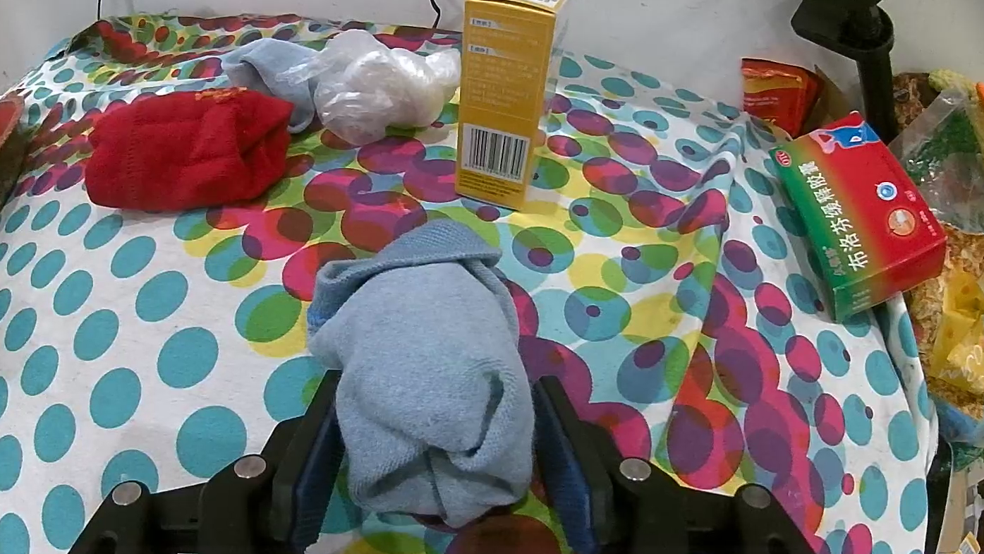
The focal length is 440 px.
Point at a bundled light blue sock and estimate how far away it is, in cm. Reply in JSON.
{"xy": [417, 325], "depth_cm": 9.7}
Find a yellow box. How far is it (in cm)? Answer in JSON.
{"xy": [515, 20], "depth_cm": 11.8}
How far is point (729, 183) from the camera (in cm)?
16.7
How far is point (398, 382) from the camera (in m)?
0.087
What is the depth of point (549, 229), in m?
0.173
